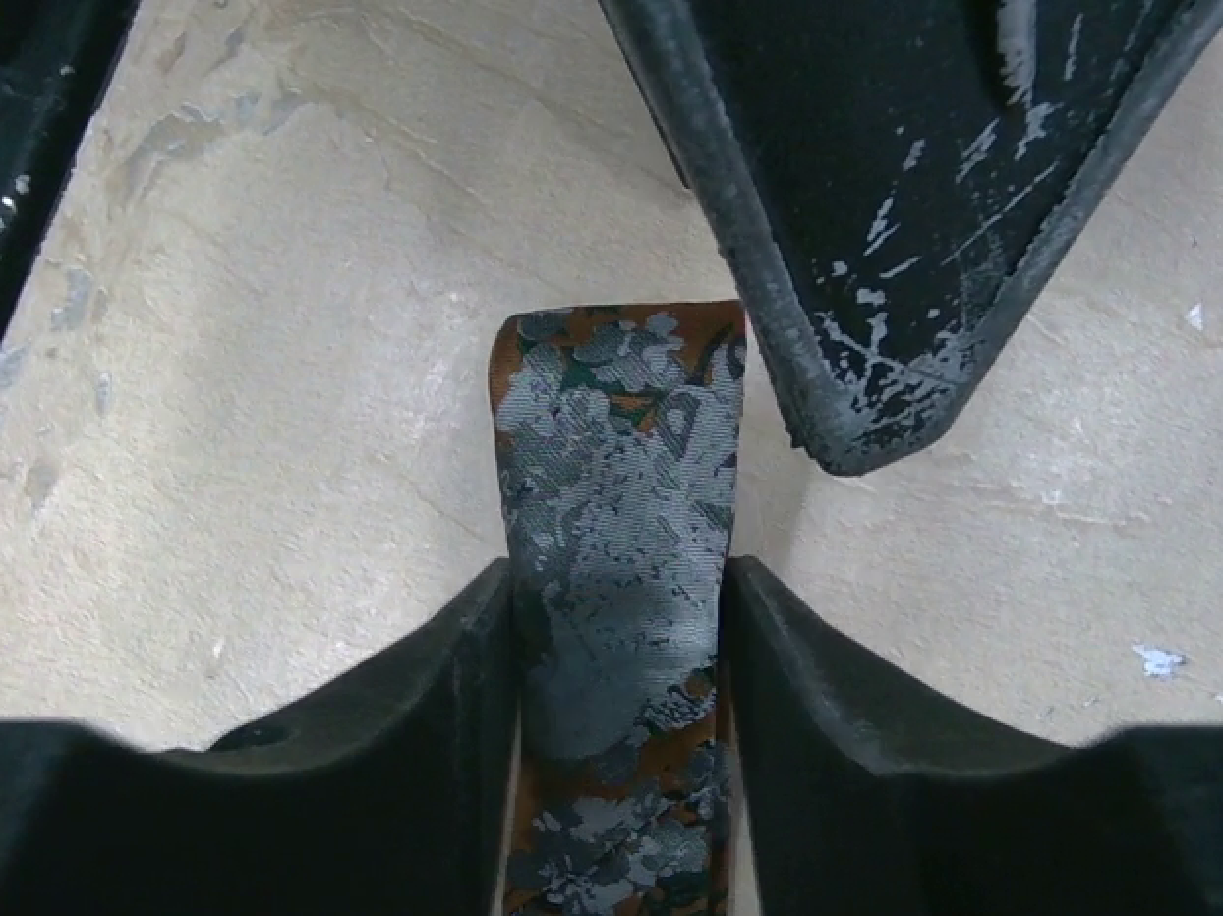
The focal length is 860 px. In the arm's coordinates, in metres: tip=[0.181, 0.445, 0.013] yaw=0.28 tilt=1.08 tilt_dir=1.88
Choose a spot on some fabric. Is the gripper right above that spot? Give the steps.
Fabric: pixel (614, 378)
Where the gripper would land: (624, 573)
Offset right in the image ~ 0.001 m
Offset up in the image ~ 0.023 m
Image right, in the arm's axes = (cos(yaw), sin(yaw)) = (cos(0.28), sin(0.28)) = (0.961, 0.276)
Image up, in the arm's axes = (-sin(yaw), cos(yaw)) = (-0.276, 0.961)
Move = offset right * image right + offset up * image up = 0.001 * (0.961, 0.276) + 0.023 * (-0.276, 0.961) = (-0.005, 0.022) m
Goal = tip + move = (0.181, 0.445) + (-0.005, 0.022) = (0.176, 0.467) m
Length of the move = sqrt((-0.005)**2 + 0.022**2) = 0.023 m
Lined up (within 0.02 m)? 0.023 >= 0.02, so no
